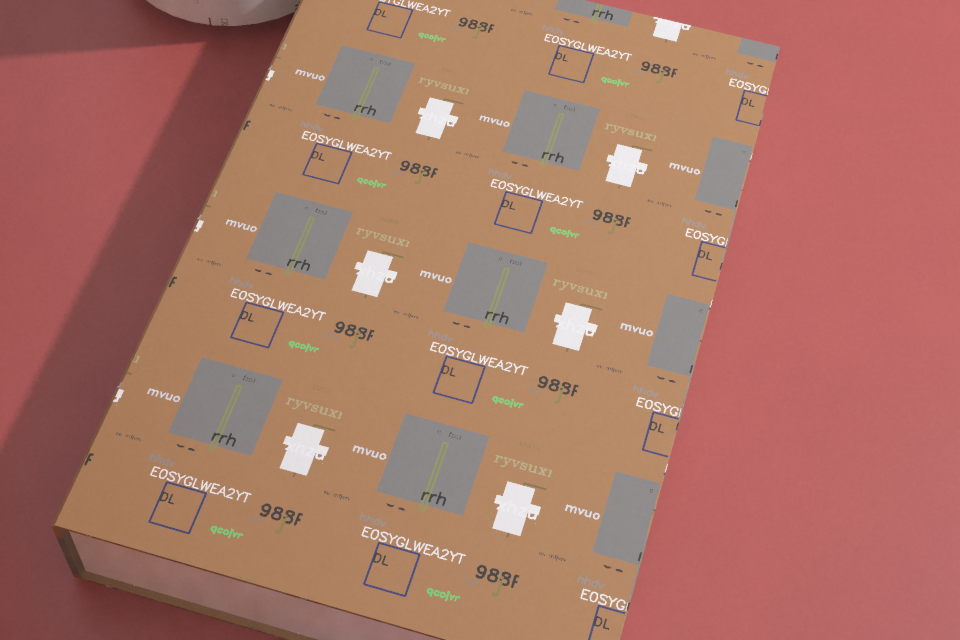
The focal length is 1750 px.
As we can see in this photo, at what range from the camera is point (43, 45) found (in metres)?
0.514

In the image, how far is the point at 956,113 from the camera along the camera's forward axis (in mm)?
507

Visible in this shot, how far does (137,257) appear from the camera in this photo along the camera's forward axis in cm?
47.5

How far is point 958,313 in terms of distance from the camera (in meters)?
0.471

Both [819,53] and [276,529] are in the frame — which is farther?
[819,53]

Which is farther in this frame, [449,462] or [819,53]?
[819,53]

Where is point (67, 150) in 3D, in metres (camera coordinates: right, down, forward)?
(-0.117, -0.048, 0.494)

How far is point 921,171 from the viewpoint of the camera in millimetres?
496

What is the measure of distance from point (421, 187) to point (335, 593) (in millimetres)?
114

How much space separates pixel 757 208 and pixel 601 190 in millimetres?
58

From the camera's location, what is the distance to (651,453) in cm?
41.2

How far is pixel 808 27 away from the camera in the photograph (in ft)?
1.718

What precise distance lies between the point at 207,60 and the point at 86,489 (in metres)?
0.158

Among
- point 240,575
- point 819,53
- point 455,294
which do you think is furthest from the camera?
point 819,53

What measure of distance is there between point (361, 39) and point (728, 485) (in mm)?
157

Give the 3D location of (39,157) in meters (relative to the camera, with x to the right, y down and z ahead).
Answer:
(-0.124, -0.046, 0.492)

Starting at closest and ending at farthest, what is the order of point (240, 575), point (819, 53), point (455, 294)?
point (240, 575) < point (455, 294) < point (819, 53)

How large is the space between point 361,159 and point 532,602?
0.131m

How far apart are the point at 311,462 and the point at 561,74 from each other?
0.134 meters

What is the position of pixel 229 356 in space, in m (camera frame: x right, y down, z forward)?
(-0.061, 0.009, 0.424)

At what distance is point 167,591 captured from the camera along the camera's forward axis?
1.378 ft

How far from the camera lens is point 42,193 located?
0.486 metres
